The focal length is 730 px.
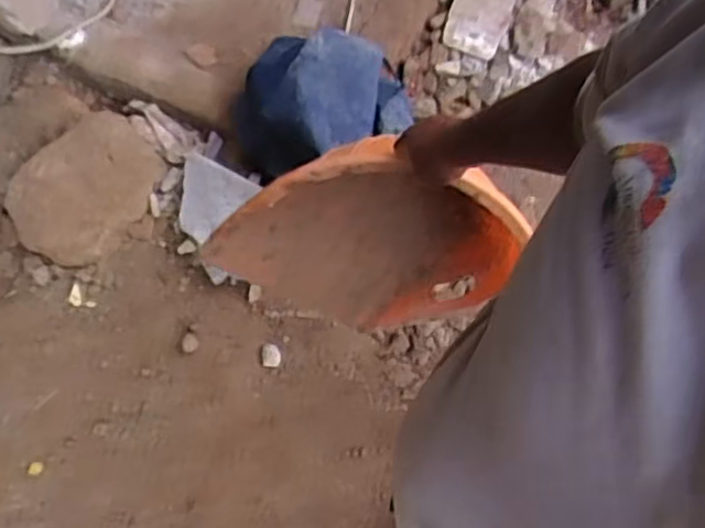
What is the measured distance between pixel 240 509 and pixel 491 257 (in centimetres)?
72.1

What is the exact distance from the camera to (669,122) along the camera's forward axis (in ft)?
0.917

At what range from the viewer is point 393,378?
147.9cm

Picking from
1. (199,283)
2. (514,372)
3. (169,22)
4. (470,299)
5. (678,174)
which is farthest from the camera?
(169,22)

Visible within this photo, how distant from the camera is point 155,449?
1468 millimetres

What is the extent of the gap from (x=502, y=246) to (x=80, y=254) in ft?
3.117

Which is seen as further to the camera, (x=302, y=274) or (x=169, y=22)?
(x=169, y=22)

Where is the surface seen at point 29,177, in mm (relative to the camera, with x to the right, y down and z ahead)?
(-714, -191, 1616)

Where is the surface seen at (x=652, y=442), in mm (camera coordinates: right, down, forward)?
(106, 63, 258)

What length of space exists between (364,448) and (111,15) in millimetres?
1214

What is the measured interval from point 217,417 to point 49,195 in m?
0.611

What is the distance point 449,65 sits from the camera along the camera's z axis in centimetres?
168.6

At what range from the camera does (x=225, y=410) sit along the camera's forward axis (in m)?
1.476

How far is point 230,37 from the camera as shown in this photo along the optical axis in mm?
1738

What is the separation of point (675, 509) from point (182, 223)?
1392mm

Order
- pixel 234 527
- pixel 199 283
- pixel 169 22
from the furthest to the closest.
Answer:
pixel 169 22 > pixel 199 283 > pixel 234 527

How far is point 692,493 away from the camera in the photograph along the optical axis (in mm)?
242

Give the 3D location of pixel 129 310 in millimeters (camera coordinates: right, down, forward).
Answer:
(-476, 100, 1563)

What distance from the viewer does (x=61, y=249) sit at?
1.576 metres

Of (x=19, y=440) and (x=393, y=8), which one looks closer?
(x=19, y=440)

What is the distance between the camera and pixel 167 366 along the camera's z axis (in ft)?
4.979

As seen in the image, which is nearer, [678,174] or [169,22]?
[678,174]

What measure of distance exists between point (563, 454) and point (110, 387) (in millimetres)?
1357
